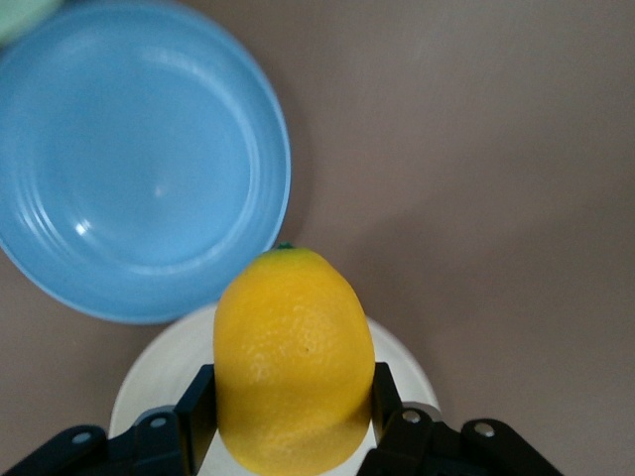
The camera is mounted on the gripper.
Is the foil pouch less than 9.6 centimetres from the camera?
This photo doesn't show any foil pouch.
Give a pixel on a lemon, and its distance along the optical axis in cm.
x=293, y=362, 12 centimetres
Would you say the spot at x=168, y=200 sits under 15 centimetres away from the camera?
No.
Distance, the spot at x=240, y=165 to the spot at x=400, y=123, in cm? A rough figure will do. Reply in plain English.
That's roughly 11 centimetres.
